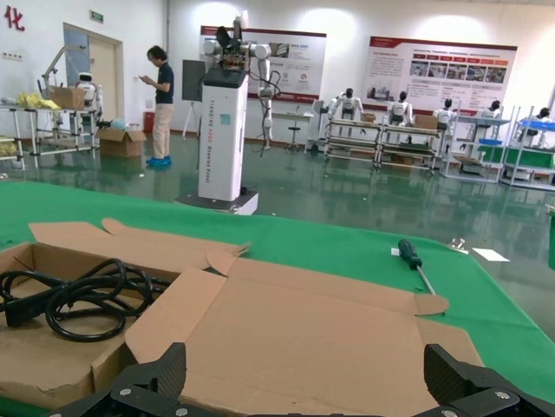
Q1. How far would I have to move to get from the point at [41, 136] to the lid located at [295, 340] in a straight line in m? No need to be exact.
A1. 5.6

Q2. depth of the smaller box located at [52, 348]
[m] No need to be exact.
A2. 0.4

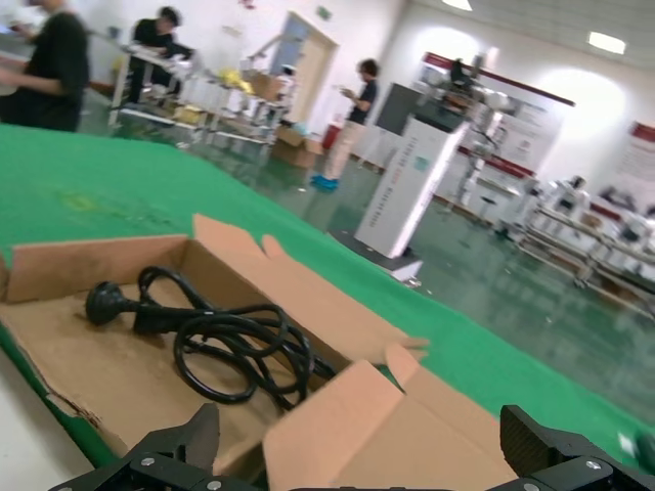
Q3. How far would I have to move to get from the point at [597, 23] to the point at [67, 237] in a straight line in m? No need to be exact.
A3. 7.3

Q4. depth of the point at [279, 32]
[m] No need to be exact.
A4. 5.9

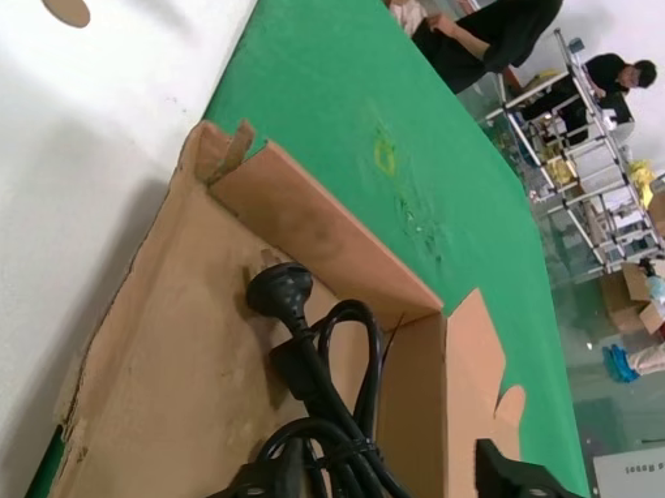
Q5. How far would I have to move to get from the point at [111, 366] to the point at [430, 227] in a straight line in m? No need to be exact.
A5. 0.4

Q6. depth of the plug located at [280, 293]
[m] No need to be exact.
A6. 0.3

